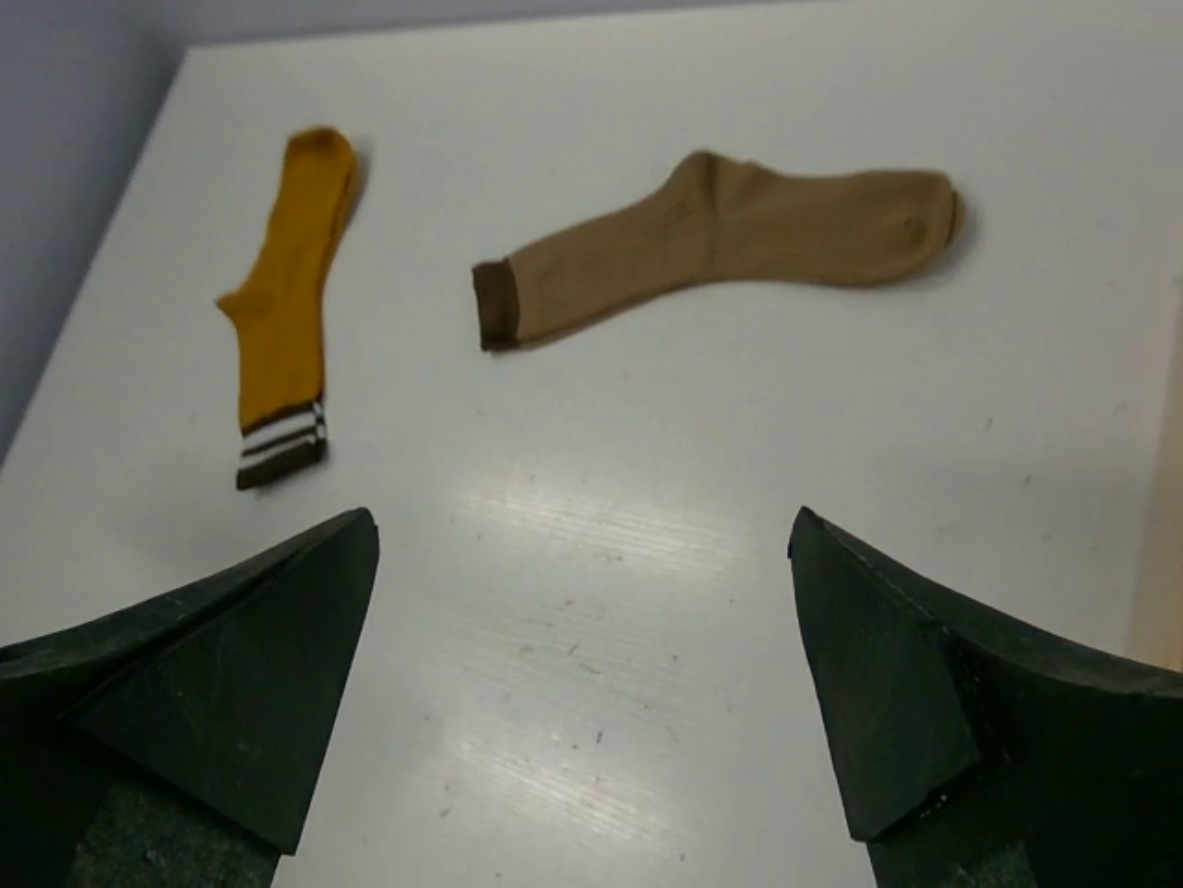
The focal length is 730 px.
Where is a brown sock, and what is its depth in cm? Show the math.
Position in the image: (740, 232)
Edge pixels: (473, 273), (956, 189)
Size in the image = sqrt((956 - 473)^2 + (273 - 189)^2) = 490 px
Actual size: about 31.7 cm
Depth = focal length * actual size / size in the image = 730 * 31.7 / 490 = 47.2 cm
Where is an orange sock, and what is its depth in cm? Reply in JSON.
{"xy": [287, 306], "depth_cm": 59.7}
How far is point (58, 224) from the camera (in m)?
0.73
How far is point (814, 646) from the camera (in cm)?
13.3
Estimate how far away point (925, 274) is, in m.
0.42
